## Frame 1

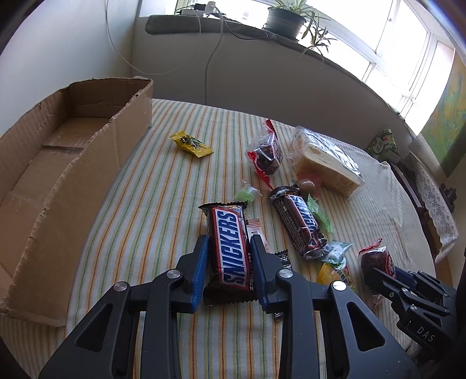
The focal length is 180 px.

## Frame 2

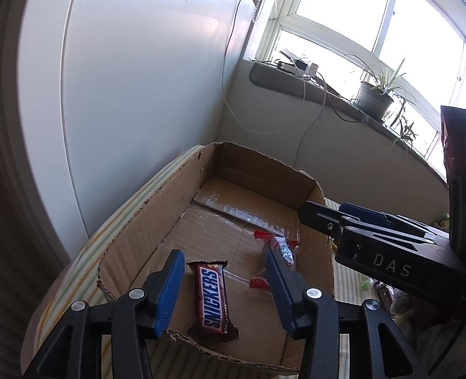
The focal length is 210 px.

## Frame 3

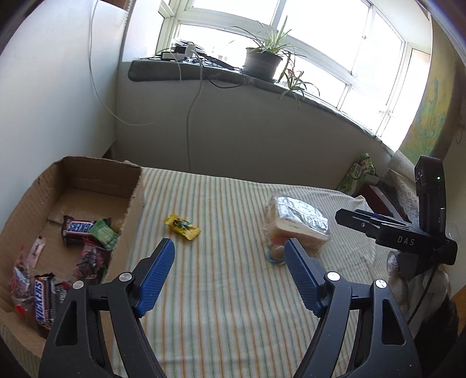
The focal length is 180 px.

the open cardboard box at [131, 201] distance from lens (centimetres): 17.0
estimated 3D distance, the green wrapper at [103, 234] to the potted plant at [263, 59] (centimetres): 67.3
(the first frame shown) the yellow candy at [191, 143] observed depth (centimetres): 19.1
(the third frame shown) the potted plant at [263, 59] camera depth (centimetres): 49.8
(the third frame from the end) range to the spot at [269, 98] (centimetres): 58.4
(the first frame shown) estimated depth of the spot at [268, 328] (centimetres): 9.9
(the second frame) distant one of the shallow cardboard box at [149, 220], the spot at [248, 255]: spot at [248, 255]
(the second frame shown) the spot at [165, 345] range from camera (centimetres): 12.3
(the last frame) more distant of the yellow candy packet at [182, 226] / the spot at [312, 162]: spot at [312, 162]
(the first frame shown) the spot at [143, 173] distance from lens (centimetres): 16.2
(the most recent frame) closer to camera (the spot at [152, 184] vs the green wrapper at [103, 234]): green wrapper at [103, 234]
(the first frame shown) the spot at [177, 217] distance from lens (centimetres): 14.2
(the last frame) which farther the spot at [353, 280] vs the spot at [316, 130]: spot at [316, 130]
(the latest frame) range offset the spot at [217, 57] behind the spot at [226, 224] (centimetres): 76.3
